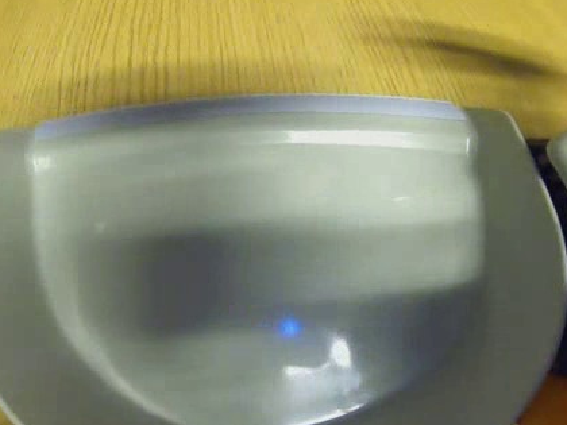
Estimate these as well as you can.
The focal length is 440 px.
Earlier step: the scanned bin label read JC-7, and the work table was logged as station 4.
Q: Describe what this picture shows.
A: A shiny, pale grey curved object with a straight upper edge fills most of the view, with a bright blue spot on it and a yellowish wood-grain surface behind.
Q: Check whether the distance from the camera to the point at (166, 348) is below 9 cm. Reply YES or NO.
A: NO
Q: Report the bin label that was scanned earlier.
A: JC-7
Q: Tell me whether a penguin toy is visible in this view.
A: No, there is no penguin toy in view.
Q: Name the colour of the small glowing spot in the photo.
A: Blue
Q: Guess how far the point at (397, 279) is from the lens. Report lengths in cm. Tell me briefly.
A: Estimated at 14.1 cm.
